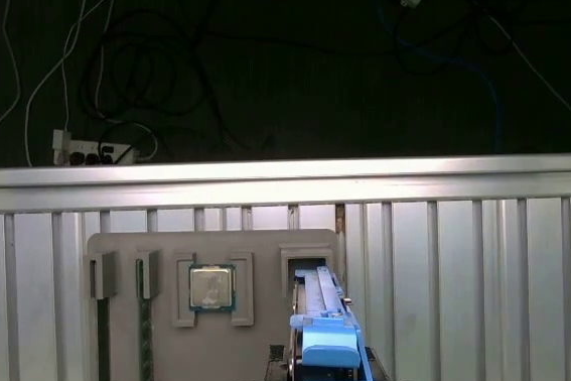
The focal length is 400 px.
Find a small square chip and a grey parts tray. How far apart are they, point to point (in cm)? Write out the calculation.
Small square chip: pixel (212, 285), depth: about 31.5 cm
Grey parts tray: pixel (156, 349), depth: about 32.6 cm
Difference in the image plane: about 7.3 cm
Depth difference = 32.6 - 31.5 = 1.1 cm
Distance = sqrt(difference in the image plane^2 + depth difference^2) = sqrt(7.3^2 + 1.1^2) = 7.4 cm
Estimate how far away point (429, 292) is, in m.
0.34
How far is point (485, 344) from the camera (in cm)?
34.1
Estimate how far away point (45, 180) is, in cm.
33.1
